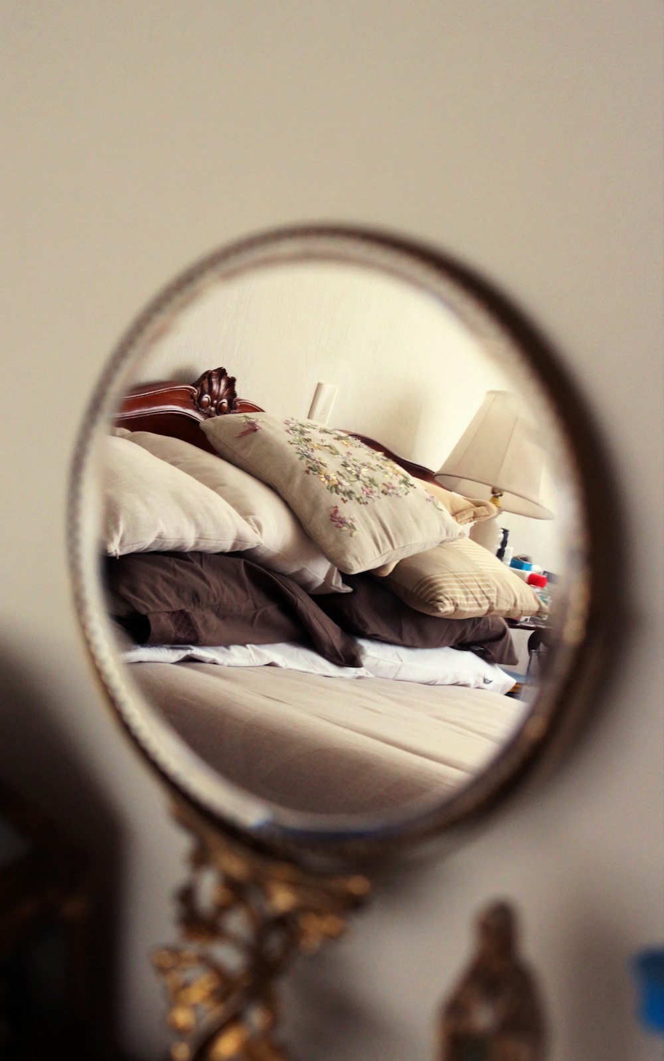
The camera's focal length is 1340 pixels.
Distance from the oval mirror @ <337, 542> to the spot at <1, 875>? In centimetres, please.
17.7
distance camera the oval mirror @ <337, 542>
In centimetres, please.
50.5
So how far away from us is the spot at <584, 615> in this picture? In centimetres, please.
41.8
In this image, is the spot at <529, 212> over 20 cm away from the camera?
Yes
